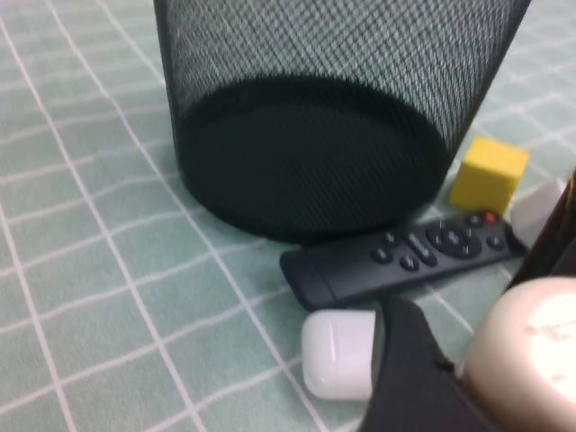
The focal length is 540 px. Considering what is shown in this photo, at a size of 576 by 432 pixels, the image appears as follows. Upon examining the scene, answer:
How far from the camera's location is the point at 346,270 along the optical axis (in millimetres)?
280

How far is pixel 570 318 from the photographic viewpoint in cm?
9.1

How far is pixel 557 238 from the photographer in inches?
8.43

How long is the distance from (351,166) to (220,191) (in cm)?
8.0

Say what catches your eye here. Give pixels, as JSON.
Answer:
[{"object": "cap", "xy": [531, 350]}]

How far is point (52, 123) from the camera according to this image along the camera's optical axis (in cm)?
39.0

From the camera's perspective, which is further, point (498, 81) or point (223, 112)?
point (498, 81)

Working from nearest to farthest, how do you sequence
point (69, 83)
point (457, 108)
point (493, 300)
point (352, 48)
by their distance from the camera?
point (352, 48), point (457, 108), point (493, 300), point (69, 83)

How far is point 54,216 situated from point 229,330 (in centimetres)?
13.2

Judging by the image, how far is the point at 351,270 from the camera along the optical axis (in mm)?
280

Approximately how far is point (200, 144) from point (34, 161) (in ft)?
0.439

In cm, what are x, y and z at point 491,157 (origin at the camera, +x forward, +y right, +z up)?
(33.1, 12.5, 4.0)

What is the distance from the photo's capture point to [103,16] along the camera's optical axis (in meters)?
0.523

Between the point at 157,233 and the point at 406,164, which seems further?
the point at 157,233

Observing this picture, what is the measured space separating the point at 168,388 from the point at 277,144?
0.410ft

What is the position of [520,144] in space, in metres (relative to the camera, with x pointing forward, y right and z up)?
(0.403, 0.173, 0.058)

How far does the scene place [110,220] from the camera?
0.322m

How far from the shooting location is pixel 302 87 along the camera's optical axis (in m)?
0.241
